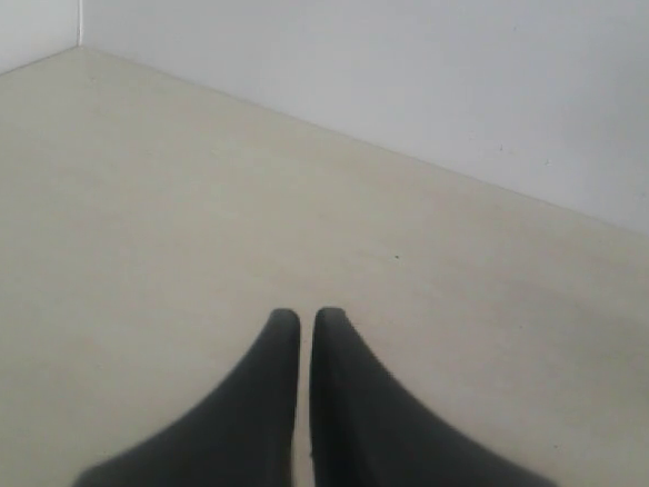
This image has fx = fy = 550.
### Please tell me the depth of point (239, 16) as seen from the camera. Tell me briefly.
63.7 centimetres.

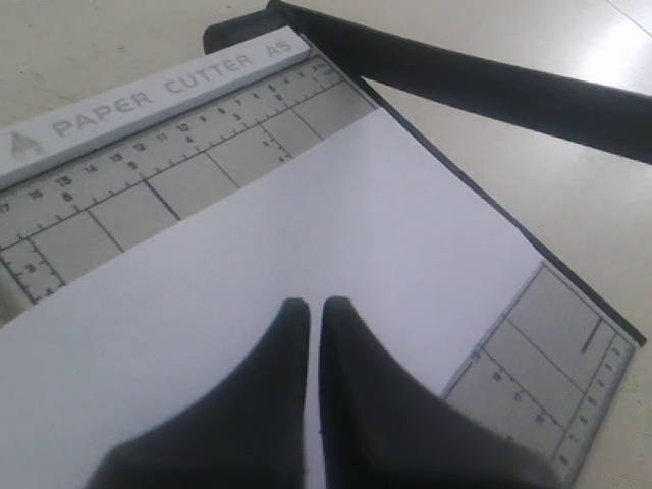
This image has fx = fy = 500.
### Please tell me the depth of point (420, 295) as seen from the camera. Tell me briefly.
20.5 centimetres.

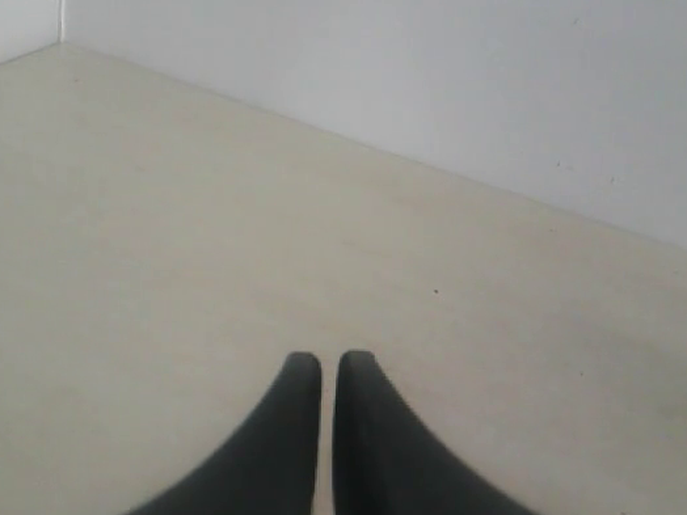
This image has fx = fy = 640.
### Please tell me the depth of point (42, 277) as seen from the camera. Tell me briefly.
40.0 centimetres.

